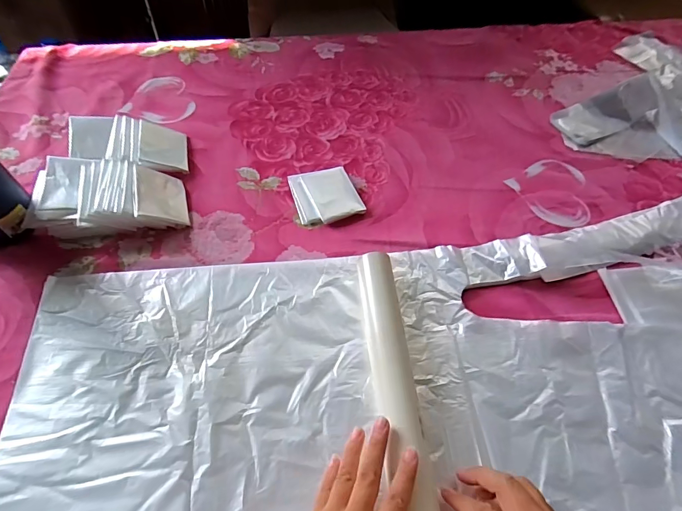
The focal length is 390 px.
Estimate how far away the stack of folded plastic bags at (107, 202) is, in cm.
49.9
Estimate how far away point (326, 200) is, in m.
0.529
